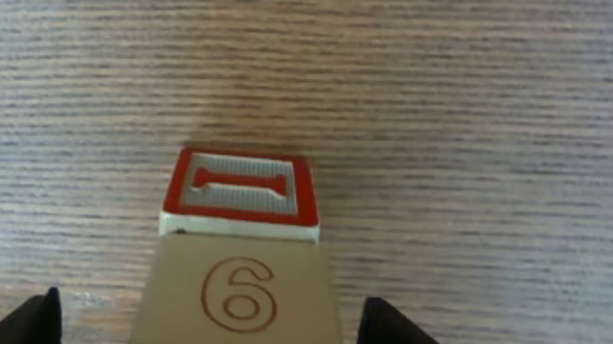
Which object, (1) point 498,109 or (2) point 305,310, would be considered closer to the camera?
(2) point 305,310

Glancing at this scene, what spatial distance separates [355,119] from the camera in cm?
12.9

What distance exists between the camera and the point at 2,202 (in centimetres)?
13.4

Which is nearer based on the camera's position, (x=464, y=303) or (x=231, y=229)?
(x=231, y=229)

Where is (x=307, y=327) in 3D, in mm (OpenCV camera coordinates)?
(0, 24, 91)

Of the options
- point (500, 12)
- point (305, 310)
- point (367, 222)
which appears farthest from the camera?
point (367, 222)

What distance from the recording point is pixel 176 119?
126 mm

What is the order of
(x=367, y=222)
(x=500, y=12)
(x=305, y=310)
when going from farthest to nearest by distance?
(x=367, y=222) → (x=500, y=12) → (x=305, y=310)

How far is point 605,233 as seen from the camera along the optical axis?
147 mm

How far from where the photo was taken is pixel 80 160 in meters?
0.130

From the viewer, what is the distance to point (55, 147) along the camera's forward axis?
12.8 centimetres

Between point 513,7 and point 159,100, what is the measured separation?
0.255 ft

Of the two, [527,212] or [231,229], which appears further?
[527,212]

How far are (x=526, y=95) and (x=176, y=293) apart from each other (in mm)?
86

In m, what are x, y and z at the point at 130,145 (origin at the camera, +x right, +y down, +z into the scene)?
(-0.042, -0.006, 0.129)

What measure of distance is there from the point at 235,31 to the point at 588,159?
8.4 centimetres

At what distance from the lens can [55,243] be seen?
14.0 cm

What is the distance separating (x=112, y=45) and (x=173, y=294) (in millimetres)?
59

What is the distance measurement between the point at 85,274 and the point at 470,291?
10.0 cm

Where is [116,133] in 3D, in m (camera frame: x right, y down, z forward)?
(-0.045, -0.009, 0.127)

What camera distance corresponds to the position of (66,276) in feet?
0.476

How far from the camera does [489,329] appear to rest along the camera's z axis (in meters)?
0.159

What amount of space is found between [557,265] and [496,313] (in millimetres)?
19
